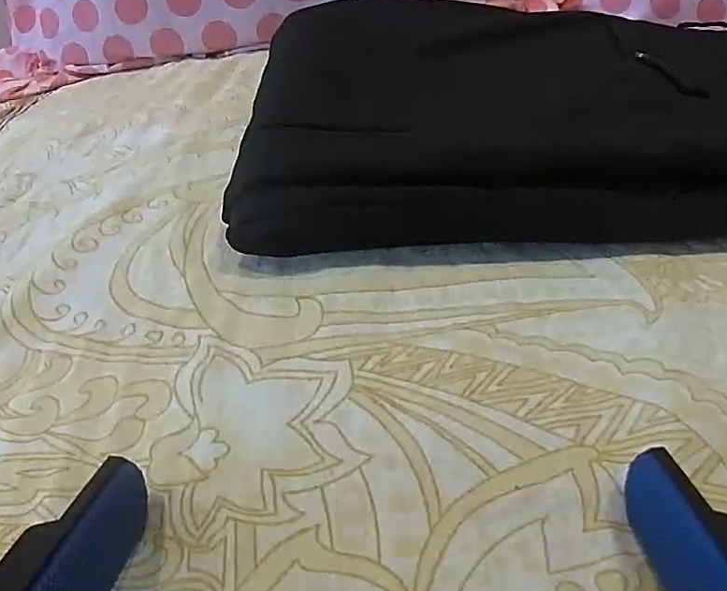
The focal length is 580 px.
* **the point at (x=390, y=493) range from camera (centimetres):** 11.5
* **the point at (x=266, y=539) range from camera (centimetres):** 10.7
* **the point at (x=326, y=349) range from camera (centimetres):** 14.9
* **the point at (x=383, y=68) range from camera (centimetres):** 25.0
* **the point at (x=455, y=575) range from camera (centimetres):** 9.9
